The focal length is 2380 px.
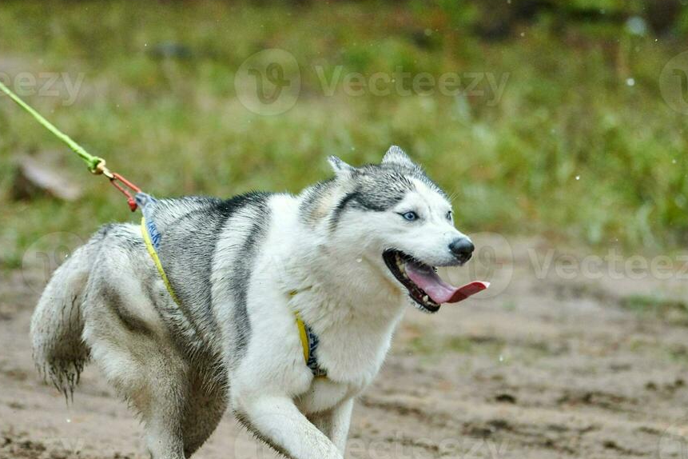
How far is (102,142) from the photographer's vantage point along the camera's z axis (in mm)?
22821

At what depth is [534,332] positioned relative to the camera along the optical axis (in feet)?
50.7

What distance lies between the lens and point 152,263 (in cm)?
931

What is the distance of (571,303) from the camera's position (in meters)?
16.7

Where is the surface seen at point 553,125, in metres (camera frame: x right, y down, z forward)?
(2.04, -1.01, 23.29)

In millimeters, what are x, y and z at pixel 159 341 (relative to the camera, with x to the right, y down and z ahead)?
(-714, 434, 9197)

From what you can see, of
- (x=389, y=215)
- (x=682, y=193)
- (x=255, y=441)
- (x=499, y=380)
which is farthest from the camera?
(x=682, y=193)

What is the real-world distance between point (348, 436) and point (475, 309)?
4.59 metres

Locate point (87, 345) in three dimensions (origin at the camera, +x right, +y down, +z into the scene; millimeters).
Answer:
(-1015, 460, 9412)

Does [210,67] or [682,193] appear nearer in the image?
[682,193]

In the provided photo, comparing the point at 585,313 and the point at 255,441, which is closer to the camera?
the point at 255,441

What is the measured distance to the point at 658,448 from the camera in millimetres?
11694

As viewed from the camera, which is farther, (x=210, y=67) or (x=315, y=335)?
(x=210, y=67)

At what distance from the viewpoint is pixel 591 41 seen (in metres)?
32.6

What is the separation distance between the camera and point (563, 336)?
1534cm

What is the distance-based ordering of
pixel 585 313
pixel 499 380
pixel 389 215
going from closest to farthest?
1. pixel 389 215
2. pixel 499 380
3. pixel 585 313

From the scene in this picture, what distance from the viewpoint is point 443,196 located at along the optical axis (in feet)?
28.4

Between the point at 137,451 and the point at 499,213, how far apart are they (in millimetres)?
8914

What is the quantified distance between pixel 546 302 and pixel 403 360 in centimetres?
246

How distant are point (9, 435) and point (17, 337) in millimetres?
3342

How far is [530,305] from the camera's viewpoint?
16551mm

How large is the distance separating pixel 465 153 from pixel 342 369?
13.4 meters

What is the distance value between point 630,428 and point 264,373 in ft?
14.4
